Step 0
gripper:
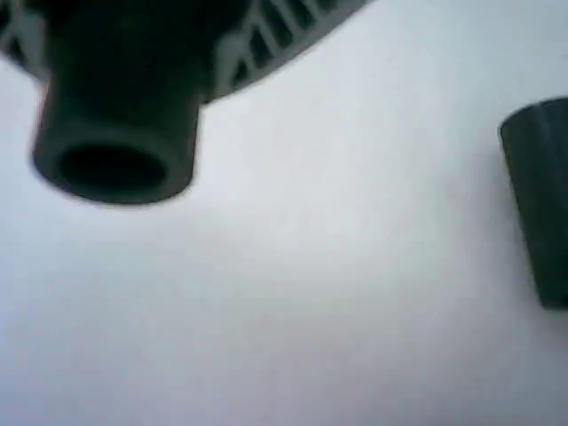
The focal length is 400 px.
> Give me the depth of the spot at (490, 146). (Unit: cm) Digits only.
15.8
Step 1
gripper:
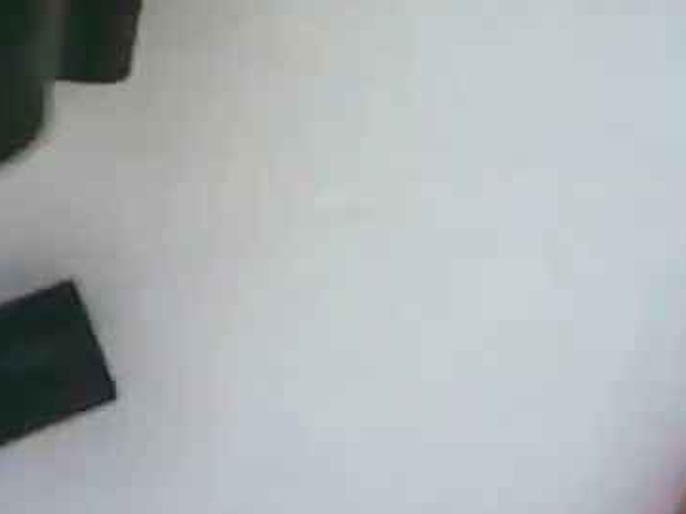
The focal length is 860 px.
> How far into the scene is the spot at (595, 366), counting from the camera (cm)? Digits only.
22.4
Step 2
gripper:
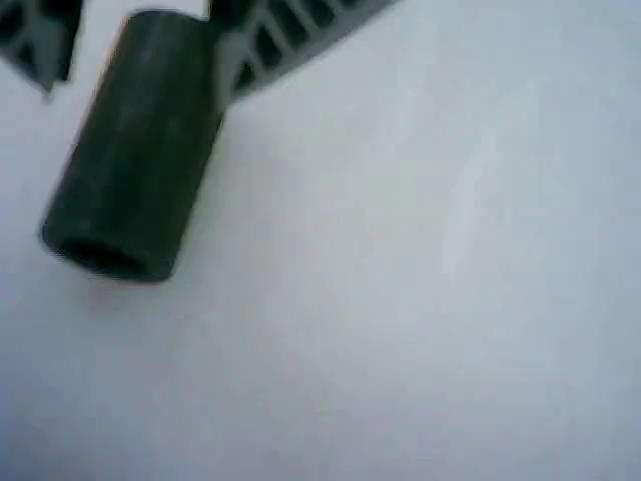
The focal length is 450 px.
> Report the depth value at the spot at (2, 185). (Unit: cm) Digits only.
16.5
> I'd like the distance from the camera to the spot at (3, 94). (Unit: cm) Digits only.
15.5
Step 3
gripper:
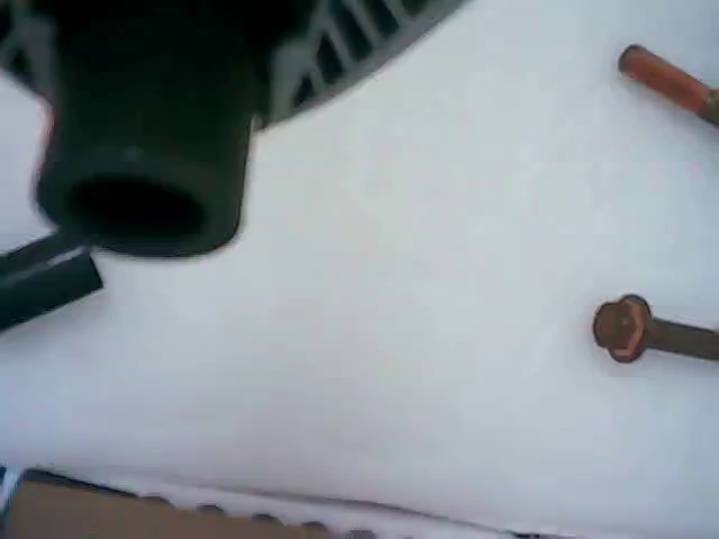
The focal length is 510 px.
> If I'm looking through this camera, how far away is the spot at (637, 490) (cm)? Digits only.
26.9
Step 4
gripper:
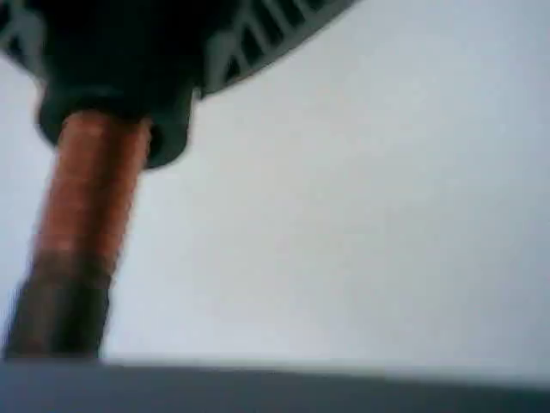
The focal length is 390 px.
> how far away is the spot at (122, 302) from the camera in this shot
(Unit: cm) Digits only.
19.7
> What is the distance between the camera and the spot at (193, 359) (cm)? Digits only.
19.0
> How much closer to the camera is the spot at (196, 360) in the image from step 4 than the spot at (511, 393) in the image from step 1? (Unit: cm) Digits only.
3.2
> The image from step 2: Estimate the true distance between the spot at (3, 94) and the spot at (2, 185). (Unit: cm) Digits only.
3.3
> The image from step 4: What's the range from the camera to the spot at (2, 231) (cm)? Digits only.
19.6
